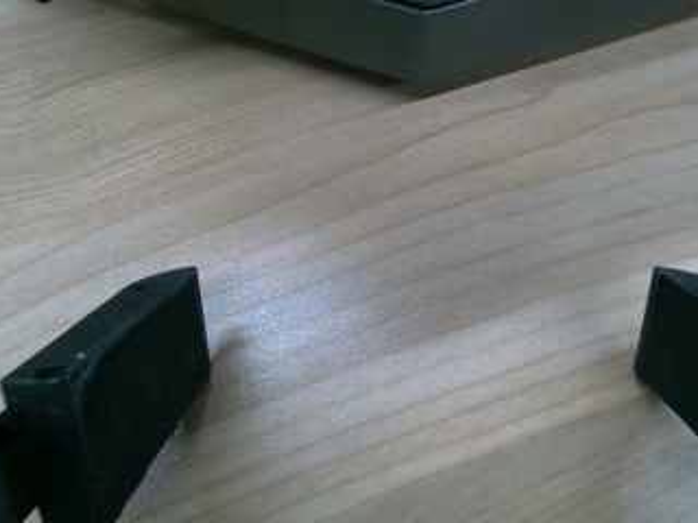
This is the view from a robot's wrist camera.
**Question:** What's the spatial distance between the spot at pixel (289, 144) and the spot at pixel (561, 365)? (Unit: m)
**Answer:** About 0.11m apart.

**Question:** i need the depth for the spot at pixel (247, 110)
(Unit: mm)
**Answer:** 173mm.

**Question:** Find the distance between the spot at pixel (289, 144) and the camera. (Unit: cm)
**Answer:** It's 16cm away.

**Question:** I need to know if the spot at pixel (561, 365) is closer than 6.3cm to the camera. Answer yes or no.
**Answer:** No.

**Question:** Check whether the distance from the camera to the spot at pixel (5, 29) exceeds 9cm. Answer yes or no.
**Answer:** Yes.

